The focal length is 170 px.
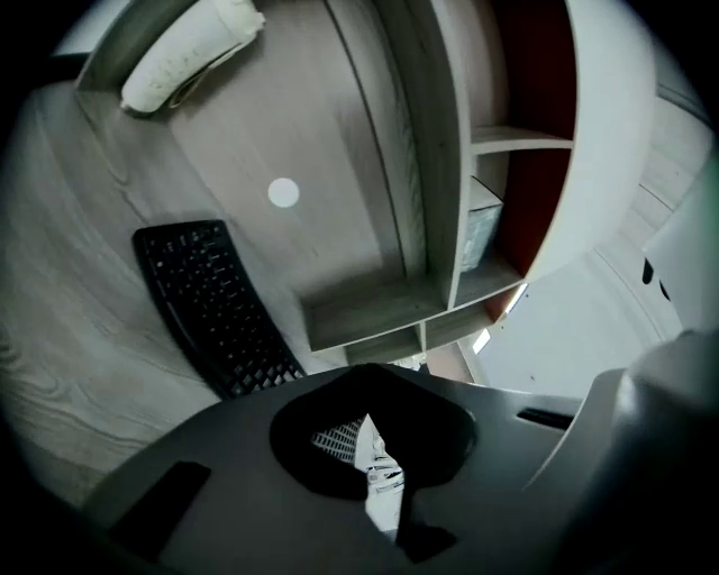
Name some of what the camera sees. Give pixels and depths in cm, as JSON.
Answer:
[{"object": "small white disc", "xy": [283, 192], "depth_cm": 24.9}]

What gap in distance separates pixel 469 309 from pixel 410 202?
19.83 inches

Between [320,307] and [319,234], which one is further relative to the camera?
[320,307]

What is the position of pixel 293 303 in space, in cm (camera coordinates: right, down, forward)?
(-16.6, 4.5, 39.7)

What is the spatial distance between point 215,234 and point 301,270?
0.637 ft

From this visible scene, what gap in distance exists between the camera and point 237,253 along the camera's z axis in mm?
246

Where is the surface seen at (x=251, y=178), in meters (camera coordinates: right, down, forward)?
(-0.178, -0.174, 0.219)

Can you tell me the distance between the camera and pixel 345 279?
41.5 cm

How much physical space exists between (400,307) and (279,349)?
27.7cm

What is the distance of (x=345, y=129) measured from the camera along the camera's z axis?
0.193 m

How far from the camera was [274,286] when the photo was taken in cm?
34.4

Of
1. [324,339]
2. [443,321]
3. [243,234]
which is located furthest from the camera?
[443,321]

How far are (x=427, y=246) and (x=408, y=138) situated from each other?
215 mm

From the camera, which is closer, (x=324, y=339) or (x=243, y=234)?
(x=243, y=234)

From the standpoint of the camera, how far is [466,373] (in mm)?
3754

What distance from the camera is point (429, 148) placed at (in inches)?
6.98

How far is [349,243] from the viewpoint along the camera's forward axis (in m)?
0.344

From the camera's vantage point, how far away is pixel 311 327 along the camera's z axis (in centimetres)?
43.8
